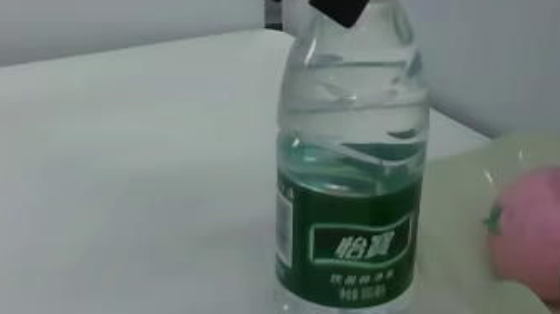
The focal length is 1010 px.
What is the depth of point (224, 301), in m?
0.509
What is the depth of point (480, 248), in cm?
51.0
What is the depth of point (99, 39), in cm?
91.1
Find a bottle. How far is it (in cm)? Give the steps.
Pixel: (353, 117)
Opposite edges: (277, 137), (426, 140)
Size in pixels = sqrt((426 - 277)^2 + (140 - 137)^2) = 149 px
Actual size ≈ 5.8 cm
Distance = focal length * actual size / size in pixels = 1010 * 5.8 / 149 = 39.3 cm
